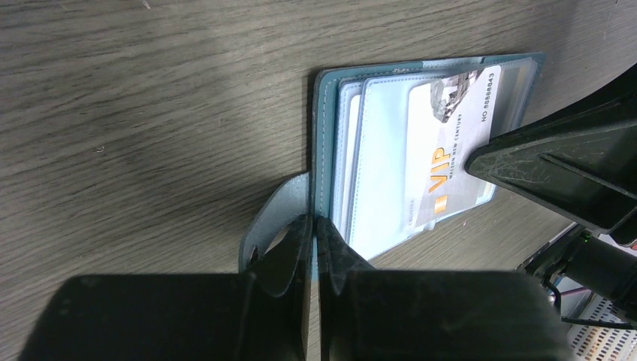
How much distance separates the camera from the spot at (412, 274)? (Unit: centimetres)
3.4 centimetres
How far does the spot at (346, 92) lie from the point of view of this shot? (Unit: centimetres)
12.8 centimetres
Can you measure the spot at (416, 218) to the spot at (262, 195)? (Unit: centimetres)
10.0 centimetres
